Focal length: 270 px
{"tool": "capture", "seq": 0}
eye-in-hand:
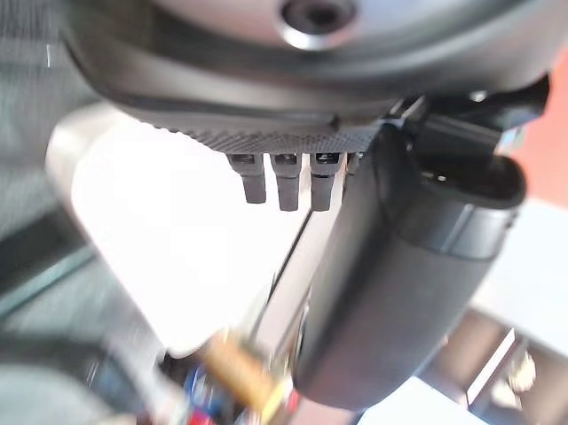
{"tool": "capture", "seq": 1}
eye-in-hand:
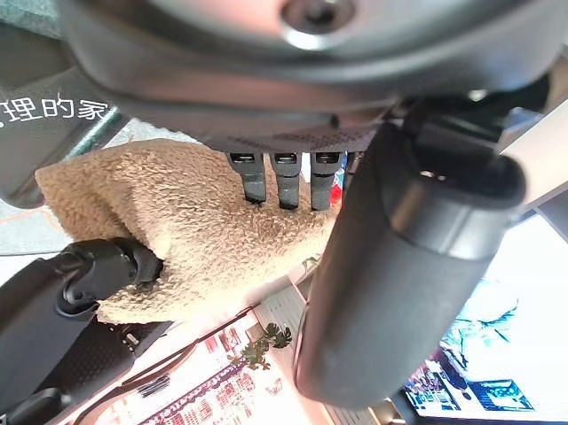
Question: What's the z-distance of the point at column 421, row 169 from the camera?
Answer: Around 2.0 inches.

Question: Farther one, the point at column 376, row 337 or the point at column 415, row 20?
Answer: The point at column 376, row 337.

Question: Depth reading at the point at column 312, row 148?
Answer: Around 3.5 inches.

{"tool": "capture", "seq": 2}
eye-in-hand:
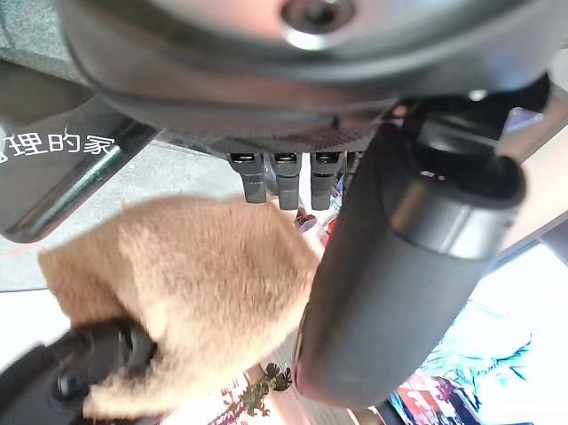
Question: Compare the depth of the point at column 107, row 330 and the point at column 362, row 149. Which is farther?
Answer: The point at column 107, row 330.

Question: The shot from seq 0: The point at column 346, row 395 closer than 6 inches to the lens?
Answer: Yes.

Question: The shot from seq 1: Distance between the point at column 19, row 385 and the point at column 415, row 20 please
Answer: Around 8.3 inches.

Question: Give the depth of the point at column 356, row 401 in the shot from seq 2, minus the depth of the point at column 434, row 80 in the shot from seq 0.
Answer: 1.5 inches.

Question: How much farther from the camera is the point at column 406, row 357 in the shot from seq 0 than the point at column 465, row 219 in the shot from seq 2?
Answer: 0.8 inches.

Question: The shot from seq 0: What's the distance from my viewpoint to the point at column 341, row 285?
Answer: Around 2.6 inches.

